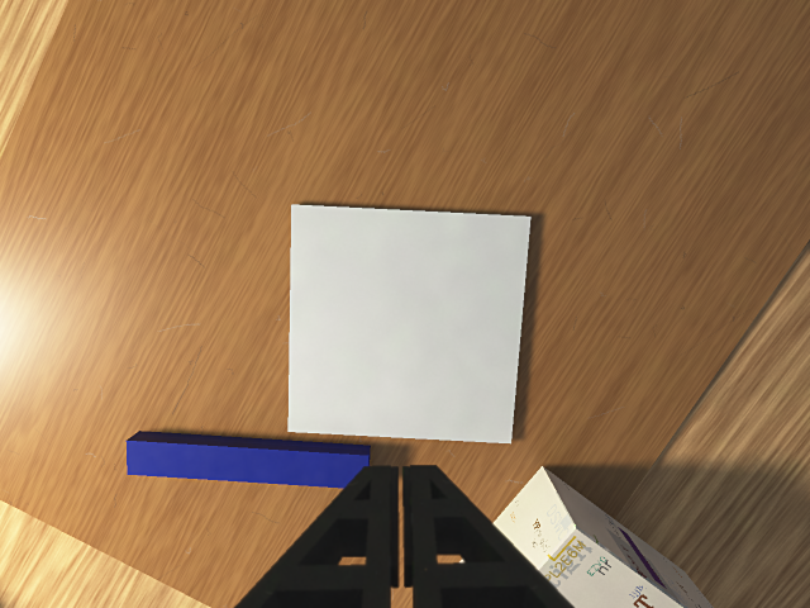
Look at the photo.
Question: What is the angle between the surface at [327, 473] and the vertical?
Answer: 90 deg

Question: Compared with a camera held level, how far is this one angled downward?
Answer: 81 deg

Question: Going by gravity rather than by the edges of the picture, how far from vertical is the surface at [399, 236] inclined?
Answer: 90 deg

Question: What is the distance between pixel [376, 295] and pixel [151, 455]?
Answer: 12 cm

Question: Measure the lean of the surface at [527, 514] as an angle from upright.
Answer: 0 deg

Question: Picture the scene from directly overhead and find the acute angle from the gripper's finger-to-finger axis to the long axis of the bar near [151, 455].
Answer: 4 deg

